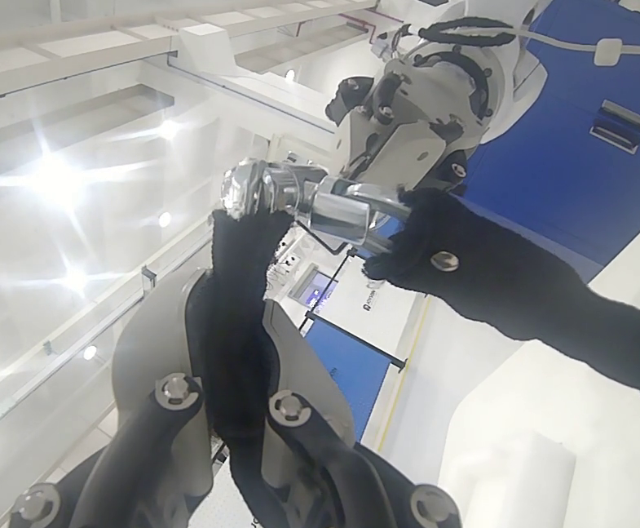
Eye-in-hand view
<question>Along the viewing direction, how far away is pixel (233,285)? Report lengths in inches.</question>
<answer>approximately 4.3 inches</answer>
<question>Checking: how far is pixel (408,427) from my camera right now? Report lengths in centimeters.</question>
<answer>approximately 326.9 centimeters</answer>
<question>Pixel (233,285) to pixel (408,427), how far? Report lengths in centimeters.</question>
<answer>approximately 351.3 centimeters</answer>
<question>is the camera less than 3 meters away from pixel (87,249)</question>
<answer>no</answer>
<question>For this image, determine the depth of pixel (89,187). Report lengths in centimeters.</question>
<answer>approximately 418.1 centimeters</answer>
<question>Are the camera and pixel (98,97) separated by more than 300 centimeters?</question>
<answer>yes</answer>
